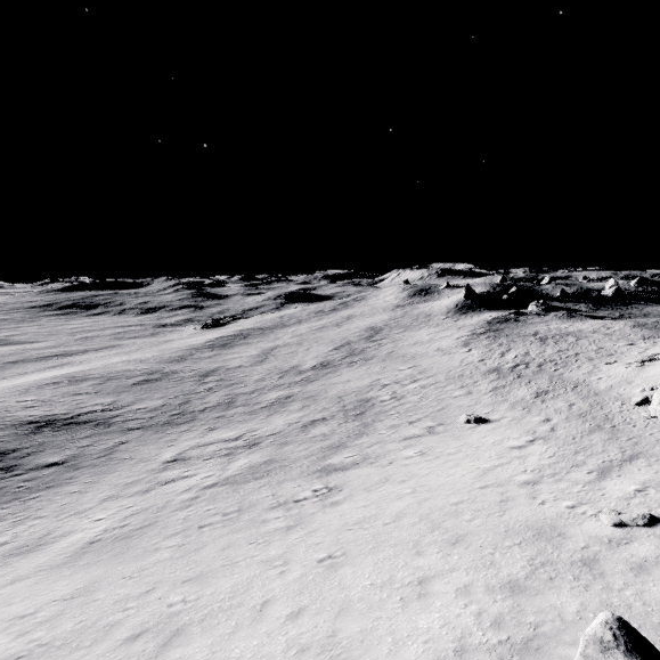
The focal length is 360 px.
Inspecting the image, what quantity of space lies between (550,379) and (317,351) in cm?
3394

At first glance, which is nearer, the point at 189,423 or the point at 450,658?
the point at 450,658

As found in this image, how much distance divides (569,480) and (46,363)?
3666 inches

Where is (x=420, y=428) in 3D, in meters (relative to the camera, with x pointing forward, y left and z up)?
(25.04, -6.19, -6.77)

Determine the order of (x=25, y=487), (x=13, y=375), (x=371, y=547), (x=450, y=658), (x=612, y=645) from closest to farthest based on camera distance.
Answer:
(x=612, y=645) < (x=450, y=658) < (x=371, y=547) < (x=25, y=487) < (x=13, y=375)

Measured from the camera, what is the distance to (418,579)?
9580mm

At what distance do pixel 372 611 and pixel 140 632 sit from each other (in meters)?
6.05

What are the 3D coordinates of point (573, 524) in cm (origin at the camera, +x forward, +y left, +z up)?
(1112, -745, -597)

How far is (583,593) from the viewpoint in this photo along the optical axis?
817cm

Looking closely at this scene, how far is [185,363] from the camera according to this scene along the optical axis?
58244 mm

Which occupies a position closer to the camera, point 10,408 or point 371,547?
point 371,547

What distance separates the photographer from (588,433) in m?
19.0

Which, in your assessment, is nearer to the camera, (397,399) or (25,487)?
(25,487)

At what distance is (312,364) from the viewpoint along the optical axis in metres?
49.7

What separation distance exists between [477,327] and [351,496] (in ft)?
155

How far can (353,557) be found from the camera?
441 inches

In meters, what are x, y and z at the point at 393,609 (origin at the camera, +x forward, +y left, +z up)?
(8.63, -1.51, -6.58)

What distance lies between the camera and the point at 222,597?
1039 cm

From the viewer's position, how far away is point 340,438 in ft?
84.5

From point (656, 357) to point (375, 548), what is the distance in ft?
93.3

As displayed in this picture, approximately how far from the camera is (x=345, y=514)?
14.4m

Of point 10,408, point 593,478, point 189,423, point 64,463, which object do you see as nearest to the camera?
point 593,478

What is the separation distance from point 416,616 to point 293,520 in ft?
23.9
